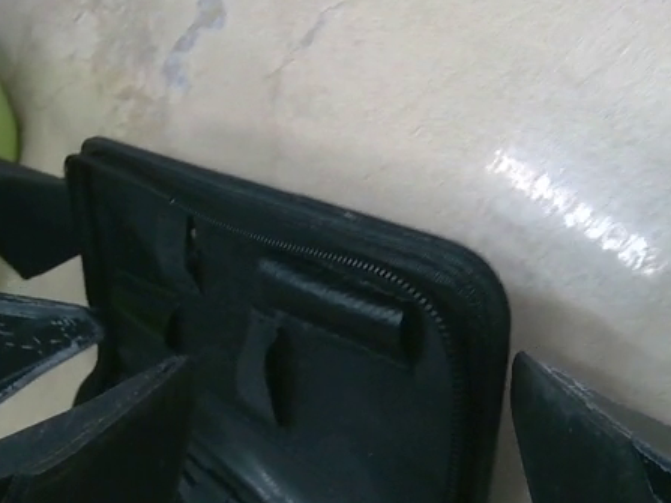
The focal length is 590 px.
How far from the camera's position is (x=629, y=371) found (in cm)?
14.4

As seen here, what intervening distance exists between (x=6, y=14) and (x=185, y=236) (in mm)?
413

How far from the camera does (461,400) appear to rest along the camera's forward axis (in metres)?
0.140

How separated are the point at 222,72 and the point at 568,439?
237mm

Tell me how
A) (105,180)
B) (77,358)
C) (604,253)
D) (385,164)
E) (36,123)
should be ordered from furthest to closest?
(36,123)
(77,358)
(105,180)
(385,164)
(604,253)

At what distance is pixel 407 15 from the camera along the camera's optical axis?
8.46 inches

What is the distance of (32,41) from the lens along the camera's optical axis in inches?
18.10

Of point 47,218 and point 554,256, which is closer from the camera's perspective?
point 554,256

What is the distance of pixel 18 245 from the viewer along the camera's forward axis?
29.0 cm

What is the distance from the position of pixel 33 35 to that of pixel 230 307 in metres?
0.363

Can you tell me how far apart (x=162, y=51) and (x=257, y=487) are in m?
0.234

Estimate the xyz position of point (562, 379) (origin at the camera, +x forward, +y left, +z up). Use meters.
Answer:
(0.119, -0.047, -0.027)

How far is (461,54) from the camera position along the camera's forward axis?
196 millimetres

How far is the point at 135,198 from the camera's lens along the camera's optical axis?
0.787 ft

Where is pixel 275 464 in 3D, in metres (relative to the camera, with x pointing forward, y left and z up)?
(0.205, 0.021, -0.076)

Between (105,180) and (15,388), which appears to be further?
(105,180)

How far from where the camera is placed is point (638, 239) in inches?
5.85

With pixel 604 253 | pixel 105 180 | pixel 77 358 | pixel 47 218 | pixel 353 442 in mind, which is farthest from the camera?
pixel 77 358

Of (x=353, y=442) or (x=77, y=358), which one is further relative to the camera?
(x=77, y=358)

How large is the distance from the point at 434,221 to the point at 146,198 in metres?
0.114

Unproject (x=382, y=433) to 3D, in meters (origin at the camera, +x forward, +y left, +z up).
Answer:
(0.168, -0.014, -0.053)

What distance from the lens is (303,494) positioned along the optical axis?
0.195 meters

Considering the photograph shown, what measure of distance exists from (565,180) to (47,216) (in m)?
0.233
